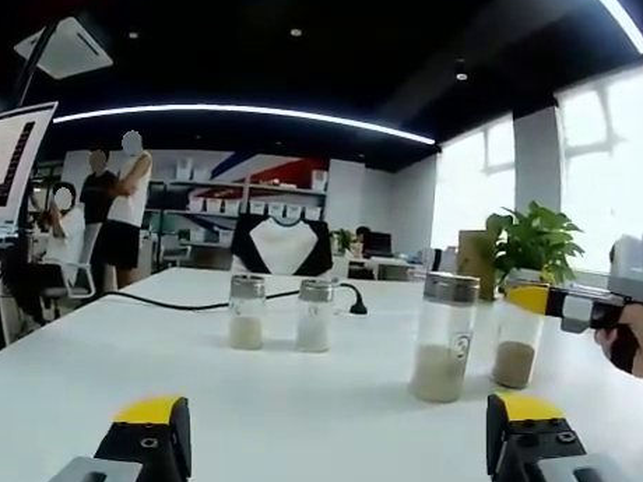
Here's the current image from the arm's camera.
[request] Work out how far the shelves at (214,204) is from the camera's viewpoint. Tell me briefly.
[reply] The shelves at (214,204) appears at a camera distance of 490 cm.
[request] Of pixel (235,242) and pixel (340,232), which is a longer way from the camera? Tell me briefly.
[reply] Comparing how far pixel (235,242) and pixel (340,232) are from the camera, the farther is pixel (340,232).
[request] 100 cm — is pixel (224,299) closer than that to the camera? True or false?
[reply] True.
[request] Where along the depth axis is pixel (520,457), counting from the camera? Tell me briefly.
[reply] The depth of pixel (520,457) is 5 cm.
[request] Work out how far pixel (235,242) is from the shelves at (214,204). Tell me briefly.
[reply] Pixel (235,242) and the shelves at (214,204) are 395 cm apart.
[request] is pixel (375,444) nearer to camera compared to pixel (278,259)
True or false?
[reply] True.
